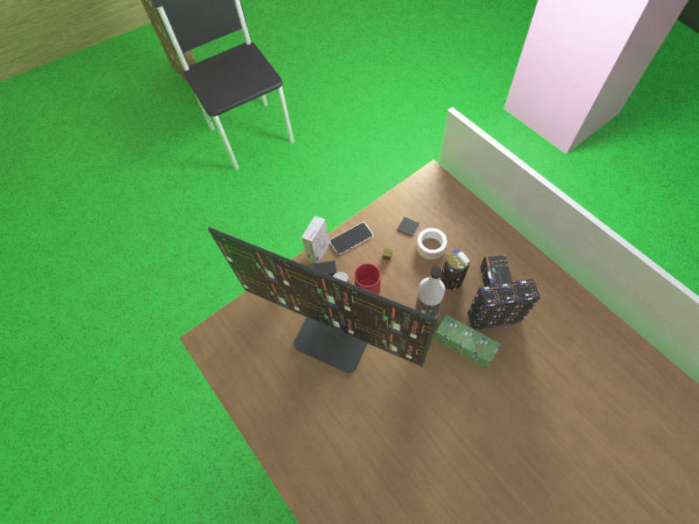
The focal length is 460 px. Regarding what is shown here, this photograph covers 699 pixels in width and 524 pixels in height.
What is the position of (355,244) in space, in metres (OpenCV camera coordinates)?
(0.020, -0.064, 1.659)

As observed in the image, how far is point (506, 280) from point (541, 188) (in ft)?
1.057

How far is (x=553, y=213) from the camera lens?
5.009ft

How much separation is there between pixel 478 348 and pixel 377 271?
394mm

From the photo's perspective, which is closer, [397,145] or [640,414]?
[640,414]

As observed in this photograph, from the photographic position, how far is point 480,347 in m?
1.395

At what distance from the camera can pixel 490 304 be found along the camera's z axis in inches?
51.90

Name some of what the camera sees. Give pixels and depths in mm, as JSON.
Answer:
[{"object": "box", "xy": [502, 304], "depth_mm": 1320}, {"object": "bottle", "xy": [431, 293], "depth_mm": 1335}, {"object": "jar", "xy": [454, 269], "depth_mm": 1438}]

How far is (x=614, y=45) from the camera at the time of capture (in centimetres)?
211.7

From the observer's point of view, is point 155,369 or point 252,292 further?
point 155,369

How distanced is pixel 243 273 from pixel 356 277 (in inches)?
15.01

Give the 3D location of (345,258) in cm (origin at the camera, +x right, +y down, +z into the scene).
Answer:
(-1.4, -1.4, 164.4)

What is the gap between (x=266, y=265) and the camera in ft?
3.871

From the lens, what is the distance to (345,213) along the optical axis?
261.3 cm

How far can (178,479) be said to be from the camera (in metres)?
2.013

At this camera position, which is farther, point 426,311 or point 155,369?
point 155,369

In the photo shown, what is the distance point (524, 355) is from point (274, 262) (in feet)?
2.778

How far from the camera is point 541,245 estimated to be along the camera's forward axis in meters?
1.681
